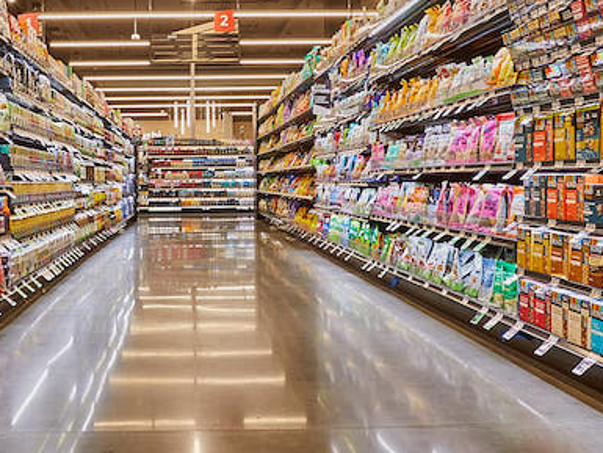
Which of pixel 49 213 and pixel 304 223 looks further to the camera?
pixel 304 223

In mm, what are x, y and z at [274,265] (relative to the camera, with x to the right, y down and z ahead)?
(-368, 457, 7709)

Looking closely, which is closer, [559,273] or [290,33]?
[559,273]

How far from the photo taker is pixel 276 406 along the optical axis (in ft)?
9.66

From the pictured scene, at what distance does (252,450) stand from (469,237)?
2.62m

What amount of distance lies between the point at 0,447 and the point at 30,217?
323 centimetres

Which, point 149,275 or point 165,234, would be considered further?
point 165,234

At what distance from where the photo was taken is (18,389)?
301 centimetres

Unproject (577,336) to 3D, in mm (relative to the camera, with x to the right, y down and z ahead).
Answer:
(1304, 511, 3253)

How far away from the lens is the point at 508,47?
3.82 meters

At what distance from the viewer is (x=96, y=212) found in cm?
930

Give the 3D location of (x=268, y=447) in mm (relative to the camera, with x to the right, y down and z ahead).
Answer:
(-144, 849, 2494)

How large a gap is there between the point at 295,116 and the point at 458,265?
6.82 m

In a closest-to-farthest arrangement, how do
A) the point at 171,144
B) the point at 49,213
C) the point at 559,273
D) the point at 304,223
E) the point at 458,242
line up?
the point at 559,273, the point at 458,242, the point at 49,213, the point at 304,223, the point at 171,144

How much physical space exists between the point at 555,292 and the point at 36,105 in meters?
5.12

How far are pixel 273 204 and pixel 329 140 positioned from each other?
20.1ft

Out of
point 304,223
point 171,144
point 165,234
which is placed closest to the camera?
point 304,223

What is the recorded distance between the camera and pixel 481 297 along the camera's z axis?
4173 millimetres

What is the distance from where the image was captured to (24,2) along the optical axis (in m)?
13.1

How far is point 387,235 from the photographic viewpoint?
597 centimetres

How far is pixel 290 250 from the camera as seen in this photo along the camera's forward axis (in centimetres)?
960

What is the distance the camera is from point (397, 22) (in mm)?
5993

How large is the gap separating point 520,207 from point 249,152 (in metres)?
15.2
